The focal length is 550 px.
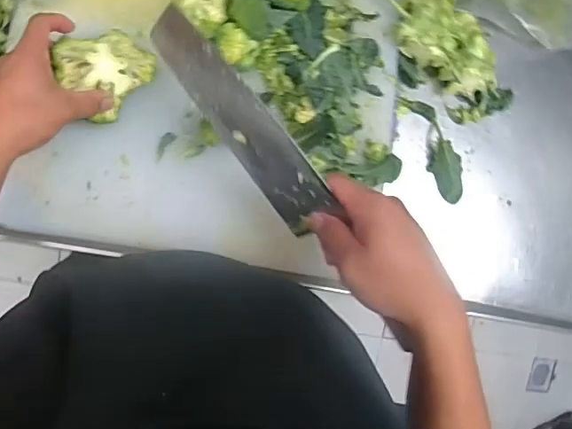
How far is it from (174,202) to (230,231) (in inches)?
2.38

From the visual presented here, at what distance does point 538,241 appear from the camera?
2.104ft

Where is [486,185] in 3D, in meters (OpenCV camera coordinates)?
(0.240, -0.038, 0.618)

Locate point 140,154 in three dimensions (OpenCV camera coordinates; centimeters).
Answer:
(-13.5, -5.8, 50.0)

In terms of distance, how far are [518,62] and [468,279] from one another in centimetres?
27.1

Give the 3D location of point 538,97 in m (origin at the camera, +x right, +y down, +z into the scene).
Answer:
(0.328, -0.151, 0.632)

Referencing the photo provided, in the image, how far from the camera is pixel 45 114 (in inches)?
15.27

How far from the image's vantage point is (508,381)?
1.624 metres

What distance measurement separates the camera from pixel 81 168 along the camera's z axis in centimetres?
48.8

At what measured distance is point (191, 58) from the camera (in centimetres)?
39.7

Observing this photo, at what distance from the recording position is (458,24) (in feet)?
1.802

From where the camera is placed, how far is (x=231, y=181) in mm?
522

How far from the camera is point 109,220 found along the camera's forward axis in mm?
494

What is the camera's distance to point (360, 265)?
0.371m
